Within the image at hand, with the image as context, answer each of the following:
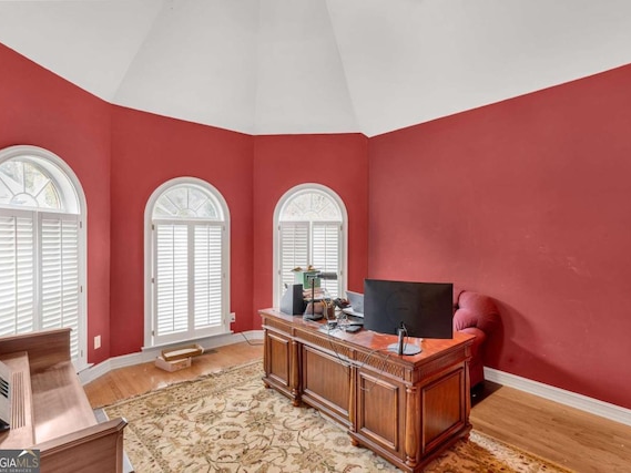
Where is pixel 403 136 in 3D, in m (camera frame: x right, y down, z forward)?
(1.21, -1.37, 4.53)

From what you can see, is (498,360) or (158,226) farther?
(158,226)

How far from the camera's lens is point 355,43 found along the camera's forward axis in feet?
12.5

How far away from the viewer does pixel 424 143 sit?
169 inches

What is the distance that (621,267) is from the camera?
2.85 metres

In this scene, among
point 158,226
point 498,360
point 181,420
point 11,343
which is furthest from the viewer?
point 158,226

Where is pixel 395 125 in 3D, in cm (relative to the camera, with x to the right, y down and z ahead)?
(110, -153, 453)

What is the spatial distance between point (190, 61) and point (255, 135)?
53.4 inches

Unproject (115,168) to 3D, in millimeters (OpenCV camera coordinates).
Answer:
(-2362, -802, 3998)

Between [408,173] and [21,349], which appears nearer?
[21,349]

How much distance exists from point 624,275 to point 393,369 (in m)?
2.35

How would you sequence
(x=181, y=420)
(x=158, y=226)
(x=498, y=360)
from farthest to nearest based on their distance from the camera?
(x=158, y=226) → (x=498, y=360) → (x=181, y=420)

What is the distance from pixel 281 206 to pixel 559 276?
11.5 feet

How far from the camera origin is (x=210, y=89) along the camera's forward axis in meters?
4.27

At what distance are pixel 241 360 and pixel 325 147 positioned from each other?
3.17m

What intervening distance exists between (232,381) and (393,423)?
2.02 m

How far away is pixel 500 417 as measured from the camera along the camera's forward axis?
9.52ft

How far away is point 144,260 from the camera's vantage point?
4.18m

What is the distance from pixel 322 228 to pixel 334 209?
1.12ft

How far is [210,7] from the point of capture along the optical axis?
3450 millimetres

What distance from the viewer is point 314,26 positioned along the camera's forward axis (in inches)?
148

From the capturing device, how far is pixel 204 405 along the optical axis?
3096 millimetres
